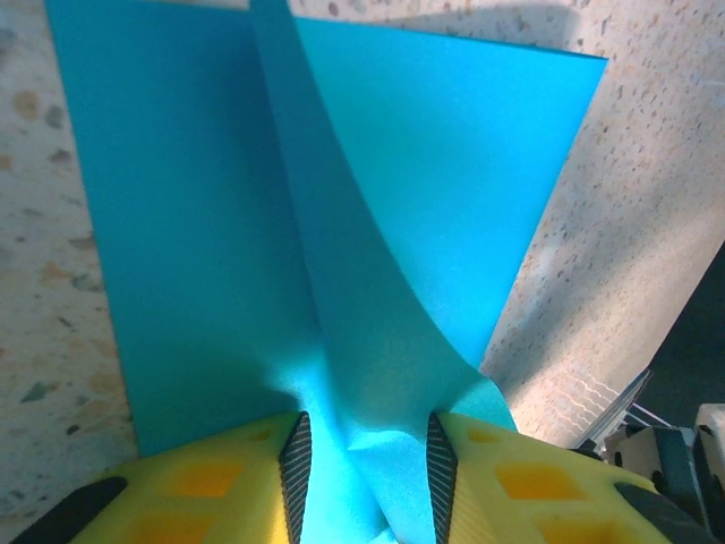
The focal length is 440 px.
Can you estimate how far the spot at (272,502) is from the spot at (257,393)? (Unit: millimeters) Roughly is fine.
22 millimeters
Can you estimate how far the spot at (572,74) is from the spot at (603,499)? (Unit: millimeters) Roughly is fine.
88 millimeters
Can you estimate how far the spot at (257,152) is from the spot at (628,248)? (Unit: millimeters) Roughly is fine.
215 millimeters
Let me know the depth of the spot at (572,74). (Unit: millimeters) Roughly is fine.
100 millimeters
How far is the spot at (603,499) from me, looking through this camera? (Unit: millimeters) Roughly is fine.
58 millimeters
What depth does the camera see the spot at (628,248) at? (Unit: millimeters) Roughly is fine.
217 millimeters
Could you estimate how far the spot at (272,502) is from the camera? (Unit: millimeters) Roughly is fine.
61 millimeters
Find the distance between the spot at (257,393) and the camera. (Unit: millimeters) Roughly is fine.
79 millimeters
